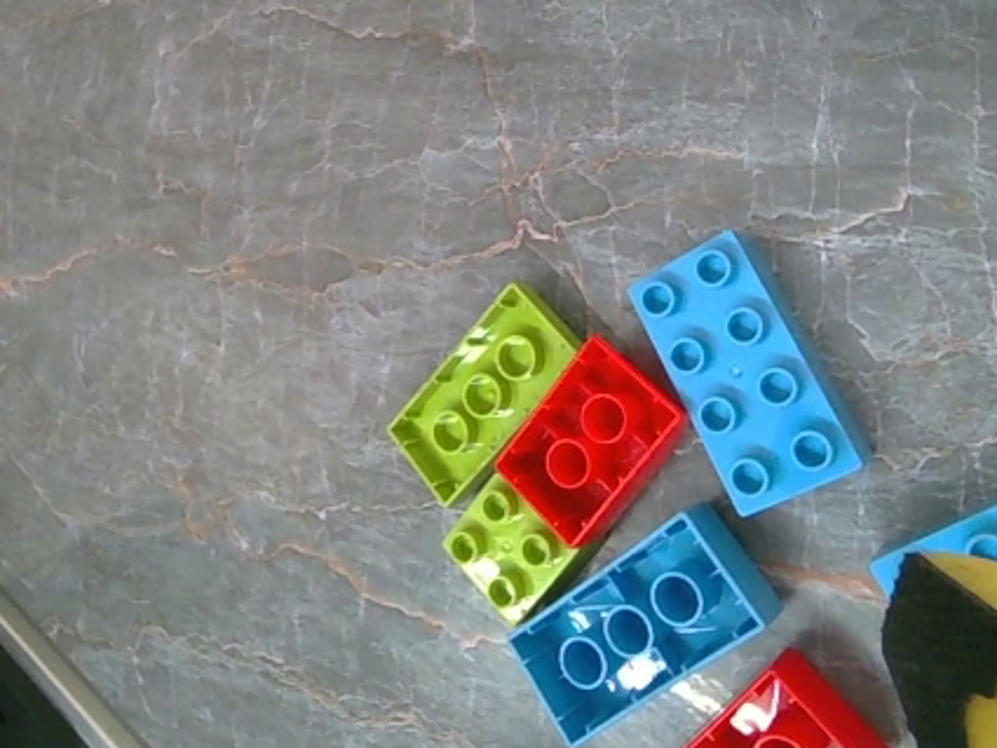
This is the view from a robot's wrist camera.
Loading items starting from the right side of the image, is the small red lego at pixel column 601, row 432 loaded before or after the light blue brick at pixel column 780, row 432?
After.
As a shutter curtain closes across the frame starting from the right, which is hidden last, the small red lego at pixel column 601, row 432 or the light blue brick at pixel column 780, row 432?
The small red lego.
